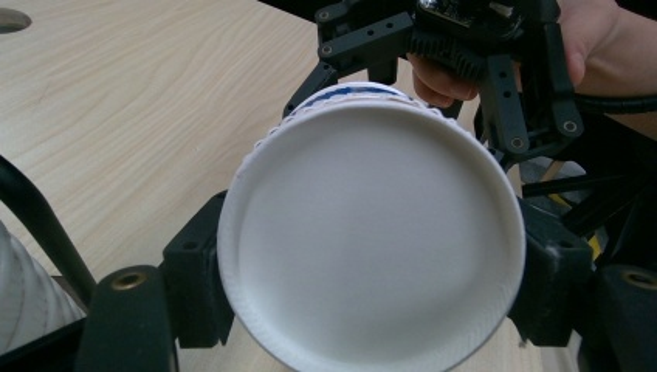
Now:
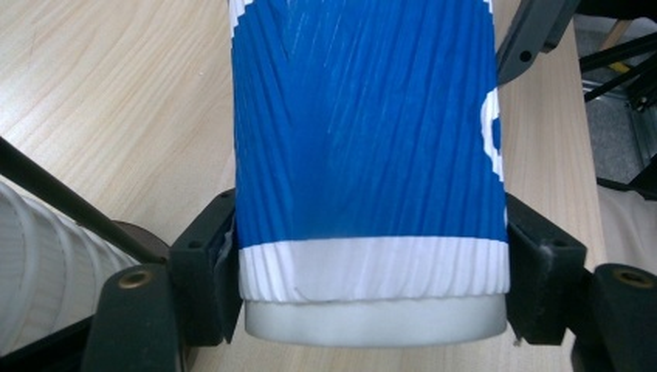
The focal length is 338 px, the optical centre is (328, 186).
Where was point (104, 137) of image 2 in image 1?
[90, 192]
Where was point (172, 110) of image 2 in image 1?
[164, 178]
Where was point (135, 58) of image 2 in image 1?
[139, 124]
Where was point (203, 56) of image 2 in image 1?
[203, 134]
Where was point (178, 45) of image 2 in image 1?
[182, 120]
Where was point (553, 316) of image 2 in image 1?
on the gripper
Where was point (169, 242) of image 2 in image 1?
hidden
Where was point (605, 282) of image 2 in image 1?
on the gripper
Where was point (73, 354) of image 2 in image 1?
on the gripper
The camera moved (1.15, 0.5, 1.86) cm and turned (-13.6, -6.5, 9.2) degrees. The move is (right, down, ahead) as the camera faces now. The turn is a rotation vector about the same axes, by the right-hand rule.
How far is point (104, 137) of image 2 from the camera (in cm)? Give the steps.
Match in image 1: (90, 192)
Lens distortion: small
Corrected for the turn = (90, 192) rotated by (13.6, 6.5, -9.2) degrees = (139, 147)
Shift in x = 139 − 104 = 35 px
Pixels from centre = 139 − 328 = -189 px
Depth = (focal length × move right − pixels from centre × move ahead) / shift = (338 × 1.15 − (-189) × 1.86) / 35 = (388.7 − (-351.54)) / 35 = 740.24 / 35 = 21.1 cm
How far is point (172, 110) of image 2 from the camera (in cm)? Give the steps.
Match in image 1: (164, 178)
Lens distortion: small
Corrected for the turn = (164, 178) rotated by (13.6, 6.5, -9.2) degrees = (200, 122)
Shift in x = 200 − 172 = 28 px
Pixels from centre = 200 − 328 = -128 px
Depth = (focal length × move right − pixels from centre × move ahead) / shift = (338 × 1.15 − (-128) × 1.86) / 28 = (388.7 − (-238.08)) / 28 = 626.78 / 28 = 22.4 cm
